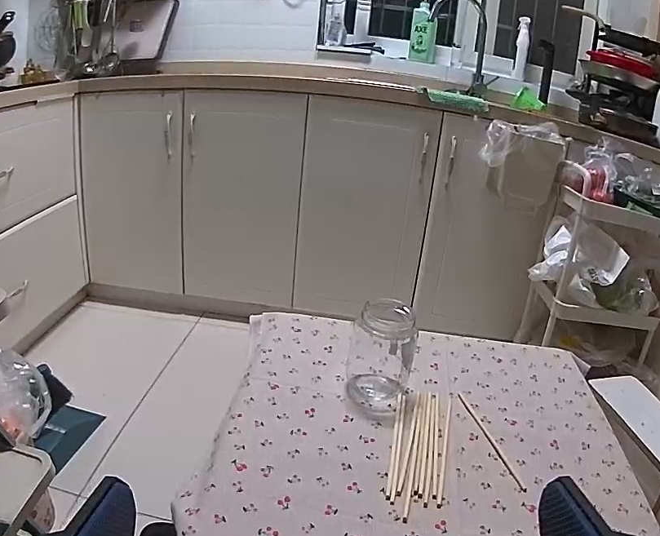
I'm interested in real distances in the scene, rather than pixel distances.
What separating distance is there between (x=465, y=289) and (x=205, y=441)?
0.882m

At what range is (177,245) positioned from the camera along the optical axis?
158.7 cm

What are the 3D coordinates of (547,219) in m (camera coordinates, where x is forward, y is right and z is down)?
(1.346, 0.616, -0.152)

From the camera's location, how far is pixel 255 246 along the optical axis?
1559 mm

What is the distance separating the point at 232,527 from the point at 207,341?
1.152 meters

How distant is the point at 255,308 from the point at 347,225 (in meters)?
0.422

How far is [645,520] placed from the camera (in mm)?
442

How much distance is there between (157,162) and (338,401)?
3.719 ft

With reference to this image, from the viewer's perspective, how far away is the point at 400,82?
5.728ft

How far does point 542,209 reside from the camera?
1327mm

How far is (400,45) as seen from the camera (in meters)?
1.844

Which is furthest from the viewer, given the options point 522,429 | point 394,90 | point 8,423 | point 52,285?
point 52,285

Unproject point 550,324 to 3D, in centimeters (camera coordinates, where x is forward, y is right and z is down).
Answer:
(124.7, 58.7, 13.6)

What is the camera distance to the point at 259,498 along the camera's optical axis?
0.462 meters

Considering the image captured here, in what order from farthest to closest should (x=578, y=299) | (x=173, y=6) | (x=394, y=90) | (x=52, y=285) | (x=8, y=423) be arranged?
(x=173, y=6), (x=52, y=285), (x=394, y=90), (x=578, y=299), (x=8, y=423)

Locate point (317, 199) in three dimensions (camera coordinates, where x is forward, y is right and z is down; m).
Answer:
(1.474, -0.036, -0.202)

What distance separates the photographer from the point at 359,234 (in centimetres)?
150.2

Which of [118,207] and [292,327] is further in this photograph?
[118,207]

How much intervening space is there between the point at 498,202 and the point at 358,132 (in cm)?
44.0

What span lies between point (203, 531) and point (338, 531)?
5.11 inches

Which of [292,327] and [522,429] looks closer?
[522,429]

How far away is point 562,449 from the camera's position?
0.571 meters
